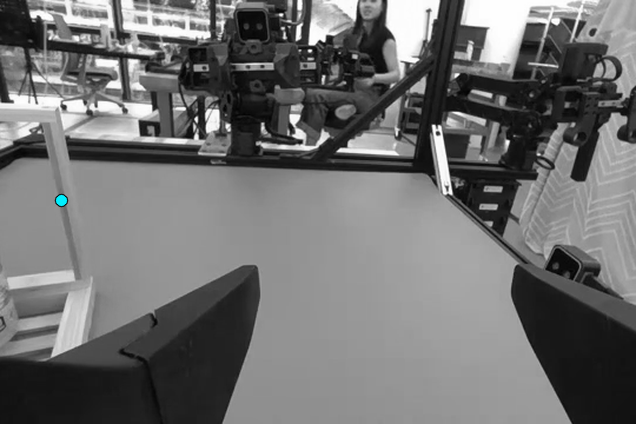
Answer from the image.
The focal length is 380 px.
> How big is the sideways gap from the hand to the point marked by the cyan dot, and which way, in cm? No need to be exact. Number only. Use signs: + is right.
-24
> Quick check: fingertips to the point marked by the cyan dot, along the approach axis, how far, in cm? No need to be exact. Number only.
19
